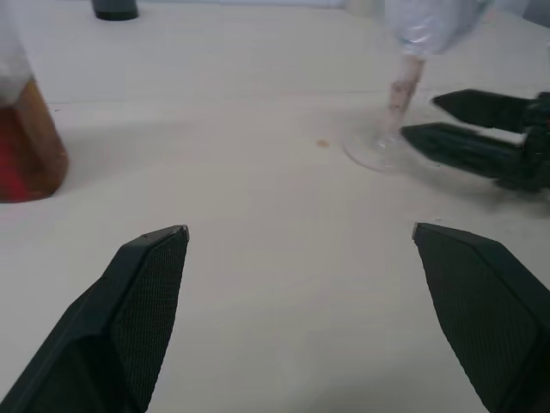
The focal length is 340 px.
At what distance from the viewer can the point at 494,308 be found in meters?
0.067

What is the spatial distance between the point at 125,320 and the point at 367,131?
0.283 meters

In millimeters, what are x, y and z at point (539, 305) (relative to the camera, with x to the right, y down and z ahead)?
(48, 18, 60)

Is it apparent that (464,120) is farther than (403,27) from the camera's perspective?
Yes

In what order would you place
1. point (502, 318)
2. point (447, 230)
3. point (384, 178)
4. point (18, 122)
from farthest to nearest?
point (384, 178), point (18, 122), point (447, 230), point (502, 318)

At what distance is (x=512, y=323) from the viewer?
6.3 cm

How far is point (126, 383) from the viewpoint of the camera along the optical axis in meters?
0.062

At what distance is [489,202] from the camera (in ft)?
0.810

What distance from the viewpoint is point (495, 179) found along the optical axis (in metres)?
0.237

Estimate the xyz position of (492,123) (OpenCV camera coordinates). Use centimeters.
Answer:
(18.4, -7.2, 28.1)

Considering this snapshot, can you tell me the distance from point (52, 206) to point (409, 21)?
0.845 ft

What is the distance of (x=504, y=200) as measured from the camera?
0.251m

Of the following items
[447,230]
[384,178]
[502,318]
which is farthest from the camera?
[384,178]

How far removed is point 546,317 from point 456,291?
22 mm

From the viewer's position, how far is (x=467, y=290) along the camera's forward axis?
7.6 cm

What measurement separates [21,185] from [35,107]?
0.160ft

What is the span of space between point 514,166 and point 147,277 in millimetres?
245

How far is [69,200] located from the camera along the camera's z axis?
0.222m

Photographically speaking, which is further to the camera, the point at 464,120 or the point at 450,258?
the point at 464,120

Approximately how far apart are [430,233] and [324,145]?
0.205 m

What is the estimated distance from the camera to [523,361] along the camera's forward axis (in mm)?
60

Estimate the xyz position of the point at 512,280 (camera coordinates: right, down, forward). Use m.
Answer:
(0.047, 0.014, 0.066)

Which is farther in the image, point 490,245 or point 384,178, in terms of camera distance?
point 384,178
